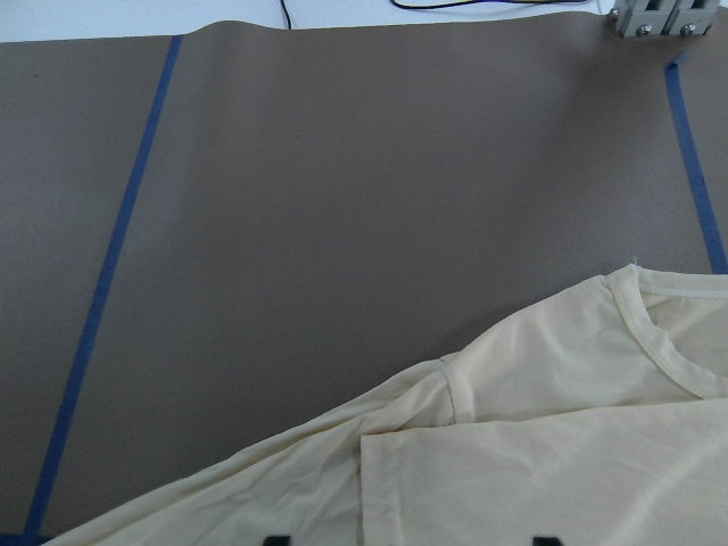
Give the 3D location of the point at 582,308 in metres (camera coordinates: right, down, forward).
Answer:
(0.130, 0.022, 0.314)

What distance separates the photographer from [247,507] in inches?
11.08

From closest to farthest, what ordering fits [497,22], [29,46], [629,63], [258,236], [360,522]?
[360,522]
[258,236]
[629,63]
[497,22]
[29,46]

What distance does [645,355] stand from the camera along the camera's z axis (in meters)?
0.300

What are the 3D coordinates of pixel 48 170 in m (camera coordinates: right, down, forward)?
(-0.246, -0.079, 0.408)

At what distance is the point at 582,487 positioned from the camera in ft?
0.901

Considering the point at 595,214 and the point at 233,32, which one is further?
the point at 233,32

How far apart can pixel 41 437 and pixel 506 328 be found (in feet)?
0.937

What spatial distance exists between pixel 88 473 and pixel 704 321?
0.369 meters

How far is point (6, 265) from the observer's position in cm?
37.2

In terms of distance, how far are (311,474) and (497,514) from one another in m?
0.100

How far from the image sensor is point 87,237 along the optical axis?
1.234ft

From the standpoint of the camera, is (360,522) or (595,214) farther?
(595,214)

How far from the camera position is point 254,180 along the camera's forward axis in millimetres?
385

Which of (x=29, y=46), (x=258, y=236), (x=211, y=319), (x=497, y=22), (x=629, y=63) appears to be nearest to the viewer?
(x=211, y=319)

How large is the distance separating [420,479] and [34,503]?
21.9cm

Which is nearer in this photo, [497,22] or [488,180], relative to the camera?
[488,180]

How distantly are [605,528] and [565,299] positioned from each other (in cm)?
12.5

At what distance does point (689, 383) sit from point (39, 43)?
0.579 m

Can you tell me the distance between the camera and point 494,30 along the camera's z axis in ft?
1.411

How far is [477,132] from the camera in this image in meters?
0.385

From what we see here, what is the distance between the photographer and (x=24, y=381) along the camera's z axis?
0.331 m

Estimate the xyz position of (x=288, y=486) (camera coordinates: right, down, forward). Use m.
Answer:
(-0.042, 0.116, 0.285)
